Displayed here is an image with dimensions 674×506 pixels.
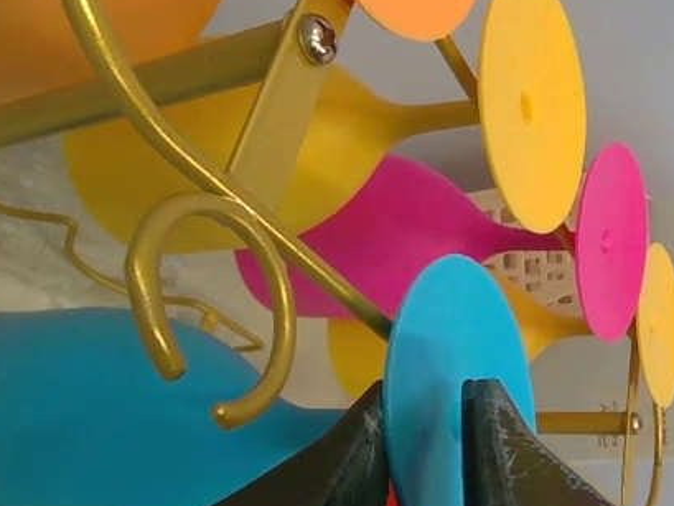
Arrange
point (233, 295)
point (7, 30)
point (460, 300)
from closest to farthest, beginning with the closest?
point (460, 300) → point (7, 30) → point (233, 295)

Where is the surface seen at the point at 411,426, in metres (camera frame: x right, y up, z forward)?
(0.015, -0.033, 0.136)

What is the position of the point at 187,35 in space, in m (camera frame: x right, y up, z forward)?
(-0.040, 0.060, 0.208)

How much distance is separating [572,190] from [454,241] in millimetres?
78

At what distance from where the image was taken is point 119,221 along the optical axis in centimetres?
27.8

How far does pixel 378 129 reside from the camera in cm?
23.5

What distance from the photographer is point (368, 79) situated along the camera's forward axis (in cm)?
58.2

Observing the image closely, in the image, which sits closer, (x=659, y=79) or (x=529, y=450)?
(x=529, y=450)

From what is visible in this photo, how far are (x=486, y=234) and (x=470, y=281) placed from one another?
129 mm

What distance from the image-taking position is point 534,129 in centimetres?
20.5

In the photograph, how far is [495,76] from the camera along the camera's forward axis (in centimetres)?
18.6

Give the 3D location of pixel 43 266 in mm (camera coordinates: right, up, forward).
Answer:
(-170, -8, 462)

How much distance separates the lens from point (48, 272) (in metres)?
0.464

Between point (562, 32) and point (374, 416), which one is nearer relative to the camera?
point (374, 416)

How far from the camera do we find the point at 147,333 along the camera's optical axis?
0.101m

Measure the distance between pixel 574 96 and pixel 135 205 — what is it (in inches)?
6.16

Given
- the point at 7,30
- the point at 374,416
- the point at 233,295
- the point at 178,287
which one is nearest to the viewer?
the point at 374,416

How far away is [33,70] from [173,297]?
1.054 ft

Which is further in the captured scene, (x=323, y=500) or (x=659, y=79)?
(x=659, y=79)

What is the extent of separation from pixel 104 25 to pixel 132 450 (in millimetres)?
111

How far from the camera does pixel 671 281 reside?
32.0 centimetres

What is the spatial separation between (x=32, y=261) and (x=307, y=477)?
1.315 feet

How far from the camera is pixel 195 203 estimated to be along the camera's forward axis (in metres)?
0.109
